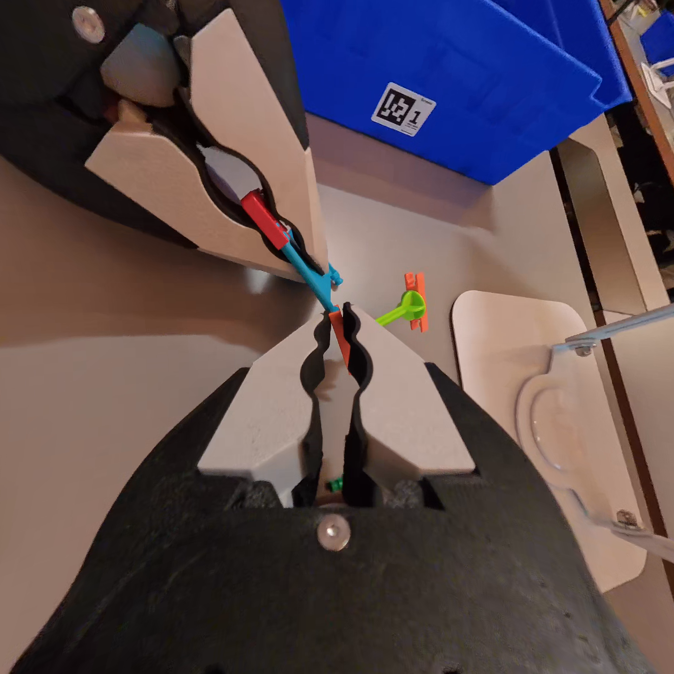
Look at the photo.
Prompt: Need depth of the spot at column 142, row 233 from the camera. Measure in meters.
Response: Around 0.157 m.

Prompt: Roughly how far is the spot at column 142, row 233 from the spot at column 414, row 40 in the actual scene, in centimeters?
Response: Around 19.8 cm.

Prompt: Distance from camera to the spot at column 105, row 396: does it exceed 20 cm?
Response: No.

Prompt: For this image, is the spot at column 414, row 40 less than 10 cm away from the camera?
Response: No.

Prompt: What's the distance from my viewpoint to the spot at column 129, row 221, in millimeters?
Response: Around 102 mm.

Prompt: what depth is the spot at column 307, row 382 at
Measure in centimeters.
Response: Around 9.5 cm.

